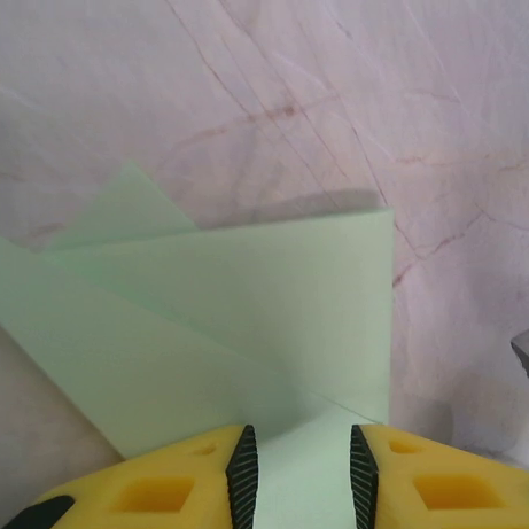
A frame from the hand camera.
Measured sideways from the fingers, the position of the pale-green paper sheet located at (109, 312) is 3.1 cm to the left.
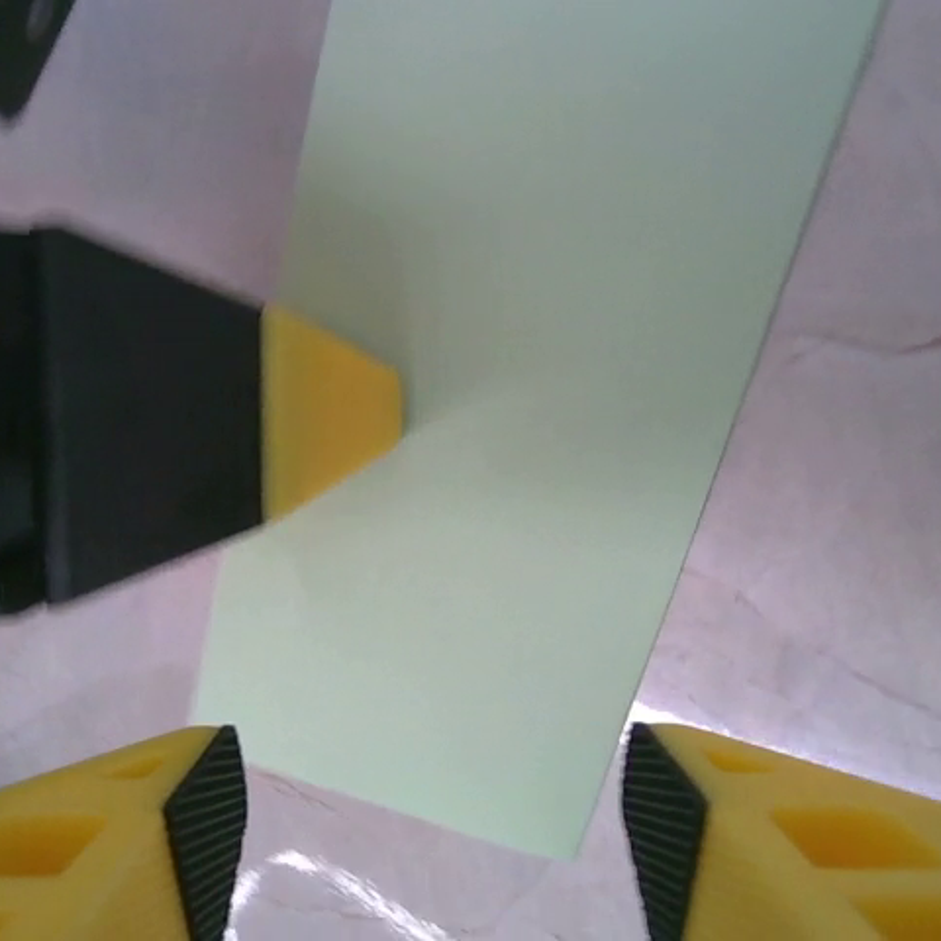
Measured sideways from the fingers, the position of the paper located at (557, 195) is 2.7 cm to the right.
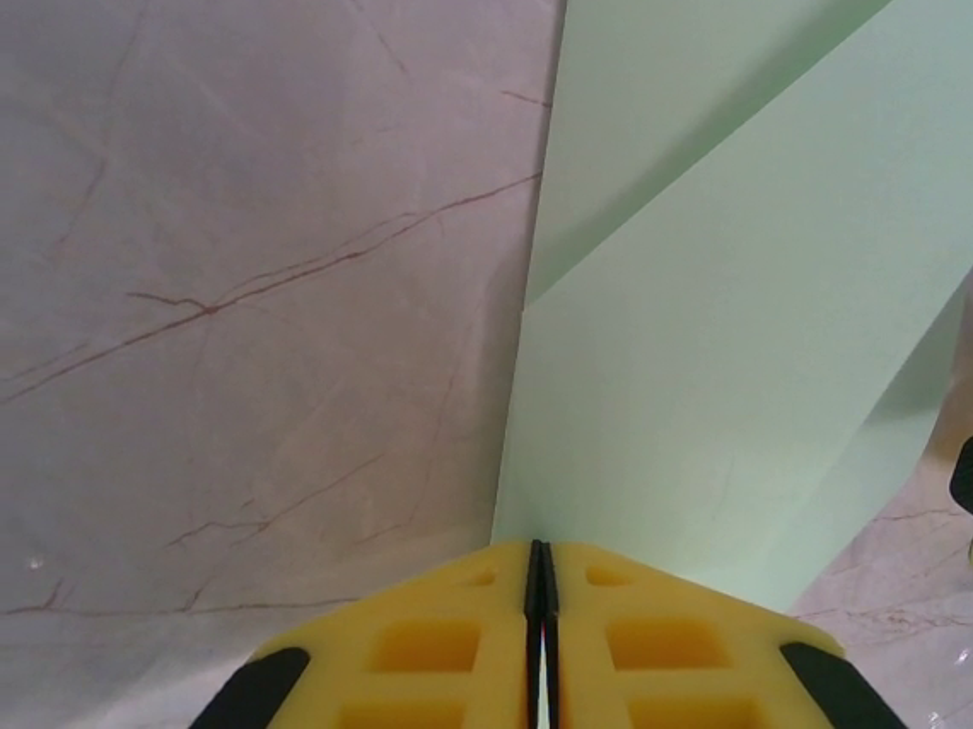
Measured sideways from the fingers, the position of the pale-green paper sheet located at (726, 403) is 2.9 cm to the right.
